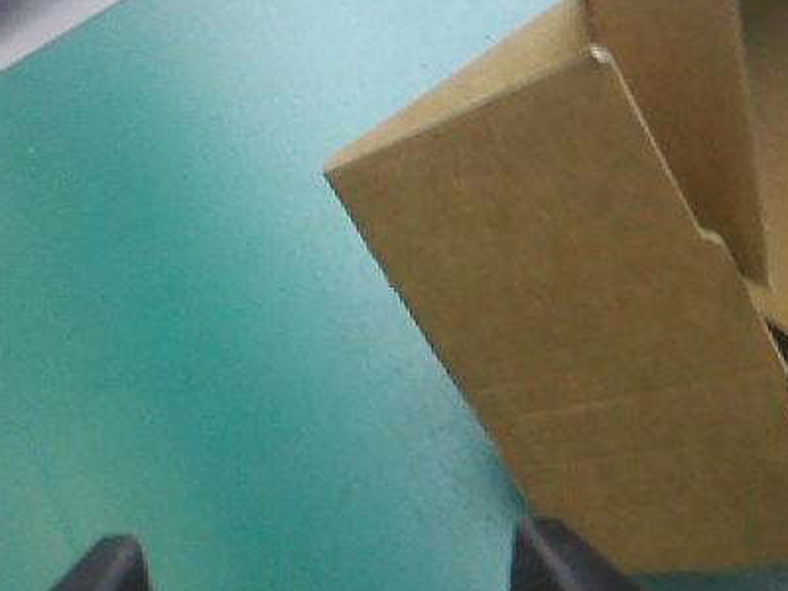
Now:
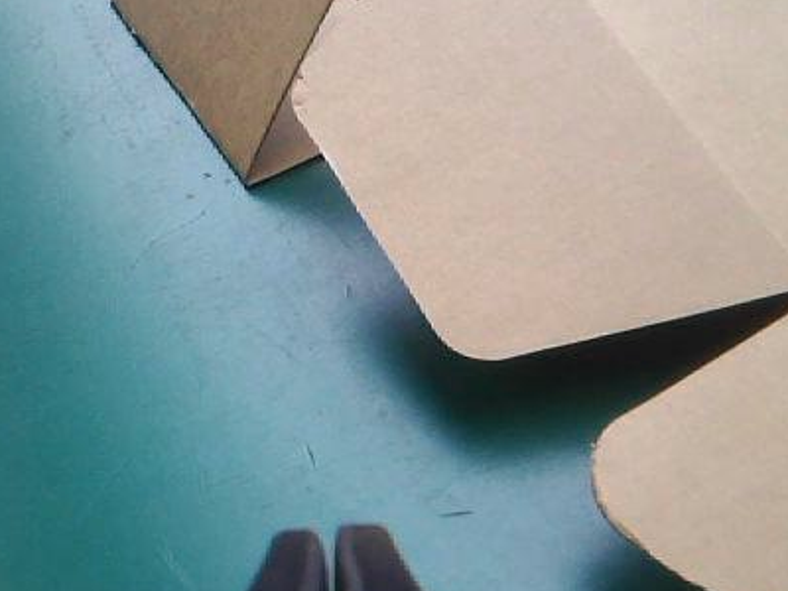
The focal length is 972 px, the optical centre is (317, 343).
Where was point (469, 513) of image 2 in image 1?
out of view
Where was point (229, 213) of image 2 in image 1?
out of view
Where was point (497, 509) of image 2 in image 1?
out of view
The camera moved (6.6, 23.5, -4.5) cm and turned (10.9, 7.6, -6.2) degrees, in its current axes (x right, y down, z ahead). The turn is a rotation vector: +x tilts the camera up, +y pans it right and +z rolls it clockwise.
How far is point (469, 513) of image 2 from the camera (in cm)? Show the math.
Same point in image 1: out of view, so can't triangulate
Depth ≈ 29.4 cm
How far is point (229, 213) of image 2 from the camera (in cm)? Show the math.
Same point in image 1: out of view, so can't triangulate
Depth ≈ 39.3 cm
